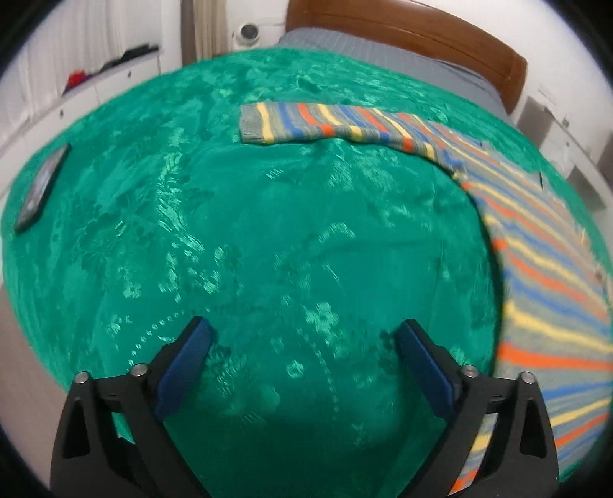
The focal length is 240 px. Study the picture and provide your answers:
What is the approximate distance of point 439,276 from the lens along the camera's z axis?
0.411 feet

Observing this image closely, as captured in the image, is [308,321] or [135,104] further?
[135,104]

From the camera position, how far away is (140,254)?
111 millimetres

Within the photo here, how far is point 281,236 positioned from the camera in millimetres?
131

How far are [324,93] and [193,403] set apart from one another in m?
0.40

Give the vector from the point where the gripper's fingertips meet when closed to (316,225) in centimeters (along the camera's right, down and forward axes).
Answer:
(0.8, -5.1, 0.6)

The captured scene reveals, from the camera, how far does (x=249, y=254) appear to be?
0.12 meters

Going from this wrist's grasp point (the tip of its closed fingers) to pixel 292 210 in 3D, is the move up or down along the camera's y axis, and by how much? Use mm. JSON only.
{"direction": "up", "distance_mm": 61}

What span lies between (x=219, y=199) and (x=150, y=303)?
0.08 meters

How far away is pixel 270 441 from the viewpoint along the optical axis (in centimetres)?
7.7

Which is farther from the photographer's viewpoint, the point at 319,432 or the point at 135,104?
the point at 135,104

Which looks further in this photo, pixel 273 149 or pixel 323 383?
pixel 273 149

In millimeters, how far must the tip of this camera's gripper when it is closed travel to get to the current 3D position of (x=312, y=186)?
86

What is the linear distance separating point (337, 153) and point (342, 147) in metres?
0.01

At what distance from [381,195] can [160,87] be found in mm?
471

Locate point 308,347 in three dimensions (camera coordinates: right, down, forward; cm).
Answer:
(0.2, 4.2, 10.0)

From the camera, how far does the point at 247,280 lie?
0.11 metres

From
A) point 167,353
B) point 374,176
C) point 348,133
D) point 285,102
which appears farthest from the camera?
point 285,102

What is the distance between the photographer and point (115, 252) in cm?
10.9

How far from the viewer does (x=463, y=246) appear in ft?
0.46

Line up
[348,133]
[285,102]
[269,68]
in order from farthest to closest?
[269,68], [285,102], [348,133]

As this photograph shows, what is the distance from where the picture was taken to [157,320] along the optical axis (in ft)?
0.31

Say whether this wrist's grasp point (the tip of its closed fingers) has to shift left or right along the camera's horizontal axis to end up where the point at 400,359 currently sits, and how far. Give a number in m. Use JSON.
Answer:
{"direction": "right", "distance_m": 0.047}

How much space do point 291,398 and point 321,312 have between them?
43mm

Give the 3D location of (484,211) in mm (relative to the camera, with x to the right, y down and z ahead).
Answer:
(158, -37, 159)

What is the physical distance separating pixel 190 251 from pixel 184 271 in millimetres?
12

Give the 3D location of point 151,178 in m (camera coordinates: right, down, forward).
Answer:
(-0.114, -0.056, 0.143)
